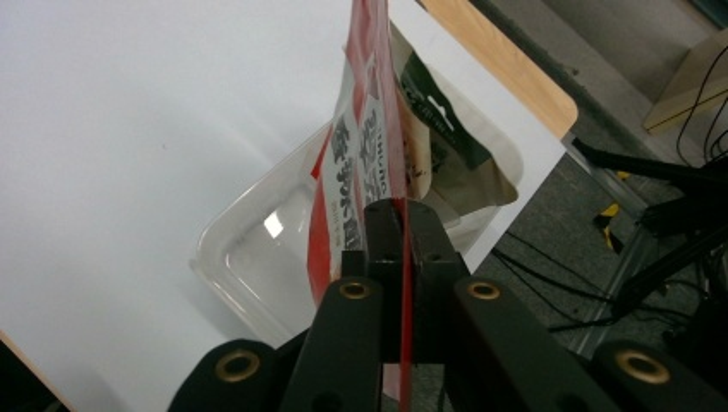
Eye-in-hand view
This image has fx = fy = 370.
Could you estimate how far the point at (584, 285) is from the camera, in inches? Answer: 44.2 inches
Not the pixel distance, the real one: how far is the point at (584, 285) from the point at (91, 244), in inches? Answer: 48.6 inches
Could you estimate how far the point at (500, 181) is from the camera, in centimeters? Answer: 24.1 centimeters
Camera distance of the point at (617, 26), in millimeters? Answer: 1485 millimeters
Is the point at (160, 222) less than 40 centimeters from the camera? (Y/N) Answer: Y
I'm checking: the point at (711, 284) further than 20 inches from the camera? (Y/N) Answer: Y
